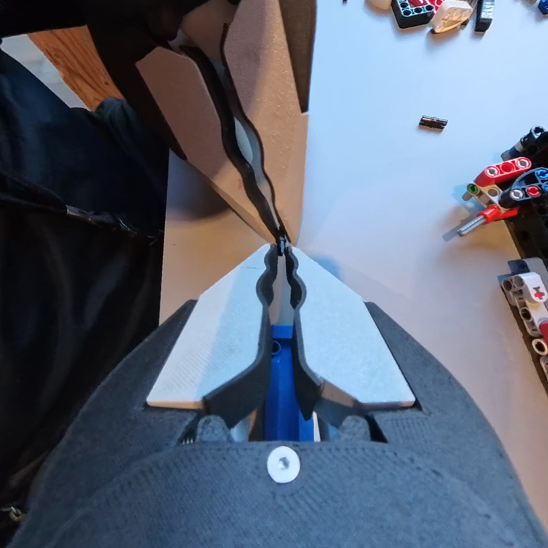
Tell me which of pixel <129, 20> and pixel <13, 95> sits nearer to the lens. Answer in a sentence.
Out of pixel <129, 20> and pixel <13, 95>, closest to the camera is pixel <129, 20>.
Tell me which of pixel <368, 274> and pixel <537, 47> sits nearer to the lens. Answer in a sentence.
Out of pixel <368, 274> and pixel <537, 47>, closest to the camera is pixel <368, 274>.
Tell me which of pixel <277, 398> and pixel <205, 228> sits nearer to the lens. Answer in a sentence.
Out of pixel <277, 398> and pixel <205, 228>, closest to the camera is pixel <277, 398>.
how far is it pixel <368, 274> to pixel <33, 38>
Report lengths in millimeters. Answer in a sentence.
A straight line from pixel <368, 274> to pixel <33, 38> would be 982 mm long.
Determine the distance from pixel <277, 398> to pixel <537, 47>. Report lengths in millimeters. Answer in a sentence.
As the crow flies, pixel <277, 398> to pixel <537, 47> is 288 mm.
